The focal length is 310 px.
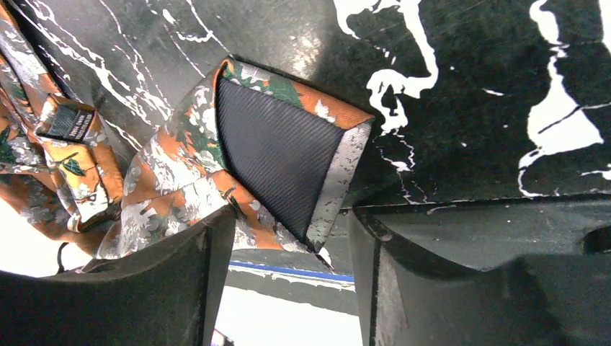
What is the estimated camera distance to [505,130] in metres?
0.084

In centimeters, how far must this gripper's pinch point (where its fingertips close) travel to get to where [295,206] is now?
3.0

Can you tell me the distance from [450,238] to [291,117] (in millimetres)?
83

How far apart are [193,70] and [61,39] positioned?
8.1cm

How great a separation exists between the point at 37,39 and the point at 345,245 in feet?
0.638

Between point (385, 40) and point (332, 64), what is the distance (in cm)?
1.8

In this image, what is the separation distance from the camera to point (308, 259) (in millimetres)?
214

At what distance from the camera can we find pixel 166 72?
131 millimetres

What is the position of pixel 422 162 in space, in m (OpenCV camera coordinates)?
(0.039, -0.005, 0.105)

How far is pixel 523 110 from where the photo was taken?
0.078m

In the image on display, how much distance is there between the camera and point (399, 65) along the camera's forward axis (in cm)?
8.4

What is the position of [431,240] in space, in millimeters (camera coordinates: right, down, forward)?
(55, 28, 136)

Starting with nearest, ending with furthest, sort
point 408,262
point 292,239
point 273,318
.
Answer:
point 408,262 < point 292,239 < point 273,318

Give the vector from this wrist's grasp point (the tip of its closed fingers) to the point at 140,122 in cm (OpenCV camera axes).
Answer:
(-8.5, -4.7, 2.5)

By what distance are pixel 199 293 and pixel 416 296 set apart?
6.8 cm

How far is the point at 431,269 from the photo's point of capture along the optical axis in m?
0.073

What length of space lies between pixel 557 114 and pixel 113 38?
0.159m

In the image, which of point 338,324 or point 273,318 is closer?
point 338,324

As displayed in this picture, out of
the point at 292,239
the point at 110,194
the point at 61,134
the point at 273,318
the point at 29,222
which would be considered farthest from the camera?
the point at 273,318

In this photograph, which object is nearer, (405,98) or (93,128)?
(405,98)

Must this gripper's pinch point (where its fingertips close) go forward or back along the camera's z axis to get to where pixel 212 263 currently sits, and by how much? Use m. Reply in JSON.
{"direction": "back", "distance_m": 0.038}

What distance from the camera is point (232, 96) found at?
0.113 meters

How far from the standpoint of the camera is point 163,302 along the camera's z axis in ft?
0.238

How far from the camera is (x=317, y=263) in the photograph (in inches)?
8.36

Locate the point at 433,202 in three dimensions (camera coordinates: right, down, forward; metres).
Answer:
(0.048, 0.010, 0.118)

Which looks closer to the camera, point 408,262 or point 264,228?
point 408,262

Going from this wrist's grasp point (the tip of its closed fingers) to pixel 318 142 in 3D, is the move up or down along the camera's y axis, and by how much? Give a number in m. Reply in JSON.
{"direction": "up", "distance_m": 0.029}
